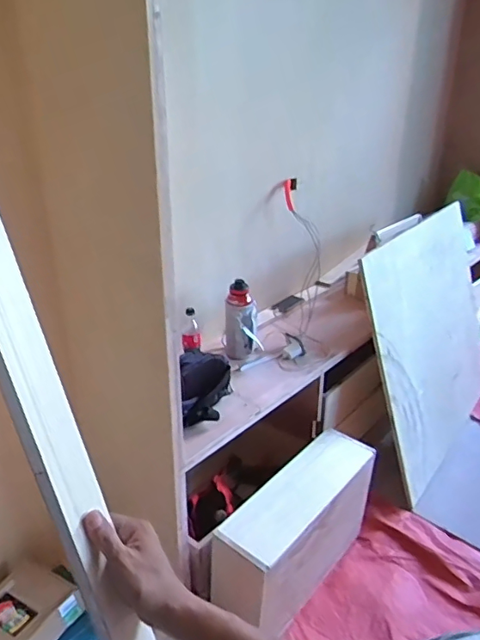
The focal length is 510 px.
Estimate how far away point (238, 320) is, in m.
1.73
